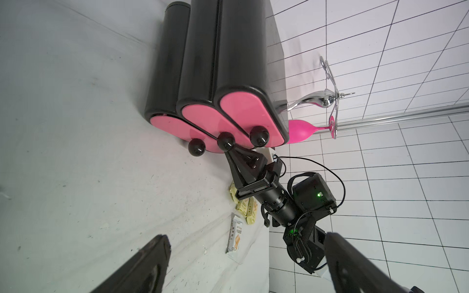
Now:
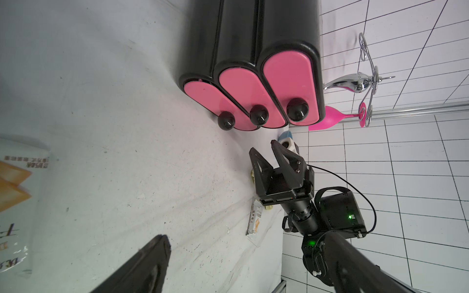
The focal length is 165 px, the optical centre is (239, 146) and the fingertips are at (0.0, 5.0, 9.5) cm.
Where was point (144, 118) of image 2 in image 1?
[108, 149]
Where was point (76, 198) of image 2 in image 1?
[29, 236]
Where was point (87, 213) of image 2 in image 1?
[41, 249]
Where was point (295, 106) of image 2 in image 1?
[256, 133]
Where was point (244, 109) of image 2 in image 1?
[213, 136]
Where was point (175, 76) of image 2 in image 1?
[141, 109]
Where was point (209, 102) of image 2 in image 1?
[178, 131]
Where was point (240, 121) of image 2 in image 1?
[210, 145]
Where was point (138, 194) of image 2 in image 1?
[101, 224]
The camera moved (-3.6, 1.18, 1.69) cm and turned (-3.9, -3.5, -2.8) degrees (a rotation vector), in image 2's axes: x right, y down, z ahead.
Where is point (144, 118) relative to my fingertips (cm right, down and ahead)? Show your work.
In image 1: (108, 149)
Lens distortion: small
With the camera's turn undone = (108, 149) rotated by (3.9, 3.5, 2.8) degrees = (124, 132)
Parallax in x = 124 - 144 = -20 px
Pixels from centre = 124 - 239 = -115 px
Depth = (focal length * move right - pixels from centre * move ahead) / parallax = (165 * (-3.6) - (-115) * 1.69) / (-20) = (-594 - (-194.35)) / (-20) = -399.65 / (-20) = 20.0 cm
Right of the camera = (x - centre x) * depth / focal length = (144 - 239) * 20.0 / 165 = -11.5 cm
Down from the camera = (y - centre y) * depth / focal length = (118 - 146) * 20.0 / 165 = -3.4 cm
Offset = (right, down, depth) - fingertips = (-11.5, -3.4, 20.0) - (0.0, 5.0, 9.5) = (-11.5, -8.4, 10.5) cm
If I closed now, would that point be between the fingertips? no
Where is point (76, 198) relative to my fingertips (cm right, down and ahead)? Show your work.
In image 1: (29, 236)
Lens distortion: small
With the camera's turn undone = (29, 236) rotated by (3.9, 3.5, 2.8) degrees = (56, 207)
Parallax in x = 56 - 76 = -20 px
Pixels from centre = 56 - 239 = -183 px
Depth = (focal length * move right - pixels from centre * move ahead) / parallax = (165 * (-3.6) - (-183) * 1.69) / (-20) = (-594 - (-309.27)) / (-20) = -284.73 / (-20) = 14.2 cm
Right of the camera ≈ -14.2 cm
Down from the camera ≈ 4.2 cm
Offset = (right, down, depth) - fingertips = (-14.2, 4.2, 14.2) - (0.0, 5.0, 9.5) = (-14.2, -0.8, 4.7) cm
If I closed now, would that point be between the fingertips? no
